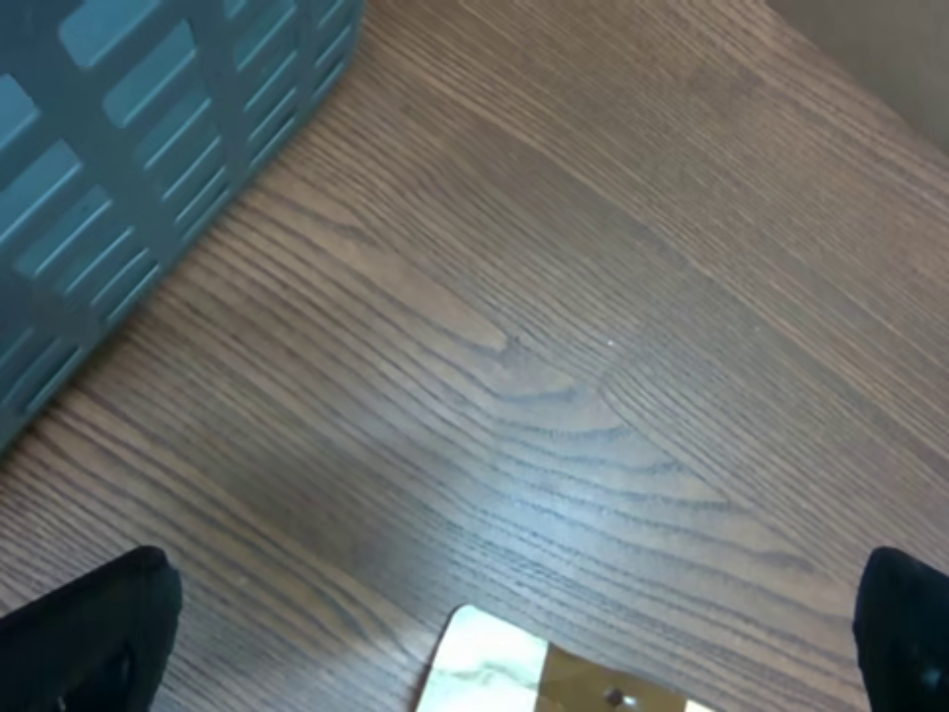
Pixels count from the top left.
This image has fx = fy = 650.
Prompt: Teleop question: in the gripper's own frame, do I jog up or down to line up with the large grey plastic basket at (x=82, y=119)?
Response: up

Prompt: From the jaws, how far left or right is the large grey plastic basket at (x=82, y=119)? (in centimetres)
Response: left by 8.5

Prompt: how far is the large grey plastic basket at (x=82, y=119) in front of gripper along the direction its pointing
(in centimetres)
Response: 6.4

